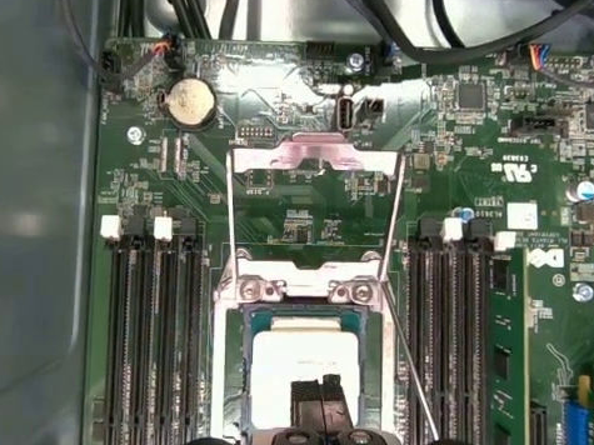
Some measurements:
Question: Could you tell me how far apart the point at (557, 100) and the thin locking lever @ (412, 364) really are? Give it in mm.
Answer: around 134 mm

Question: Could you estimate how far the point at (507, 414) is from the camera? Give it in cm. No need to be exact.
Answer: around 19 cm

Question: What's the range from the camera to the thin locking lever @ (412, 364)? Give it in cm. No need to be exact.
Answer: around 21 cm

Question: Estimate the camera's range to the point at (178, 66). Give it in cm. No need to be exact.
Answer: around 21 cm

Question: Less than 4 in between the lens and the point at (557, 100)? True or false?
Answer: false

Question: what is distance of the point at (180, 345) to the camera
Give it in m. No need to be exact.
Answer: around 0.21 m

